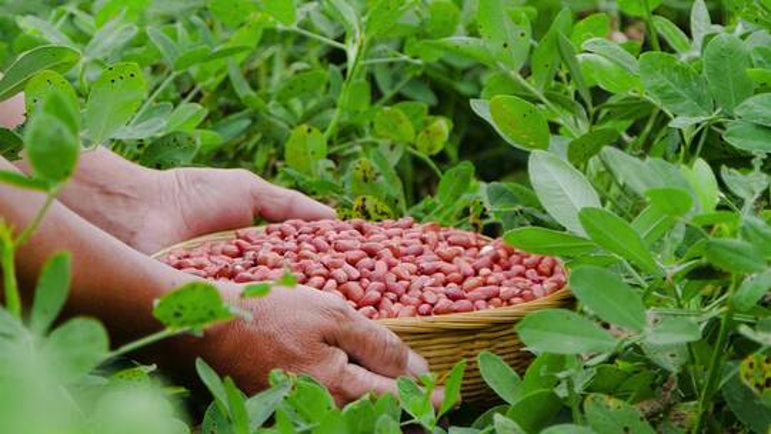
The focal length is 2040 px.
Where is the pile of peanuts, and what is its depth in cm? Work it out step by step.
Location: (381, 266)
Opposite edges: (167, 254), (564, 280)
Size in pixels = √((564 − 167)² + (280 − 254)²) = 398 px
Physical size ≈ 31.8 cm
Distance from the camera = focal length × physical size / size in pixels = 2040 × 31.8 / 398 = 163.0 cm
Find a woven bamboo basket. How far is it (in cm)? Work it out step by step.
Location: (453, 331)
Opposite edges: (159, 251), (530, 354)
Size in pixels = √((530 − 159)² + (354 − 251)²) = 385 px
Physical size ≈ 28.5 cm
Distance from the camera = focal length × physical size / size in pixels = 2040 × 28.5 / 385 = 151.0 cm
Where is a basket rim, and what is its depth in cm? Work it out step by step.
Location: (419, 320)
Opposite edges: (153, 254), (567, 303)
Size in pixels = √((567 − 153)² + (303 − 254)²) = 417 px
Physical size ≈ 30.7 cm
Distance from the camera = focal length × physical size / size in pixels = 2040 × 30.7 / 417 = 150.2 cm
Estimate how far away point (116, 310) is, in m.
1.346
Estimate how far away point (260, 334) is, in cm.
139.9
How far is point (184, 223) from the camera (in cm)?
182.0
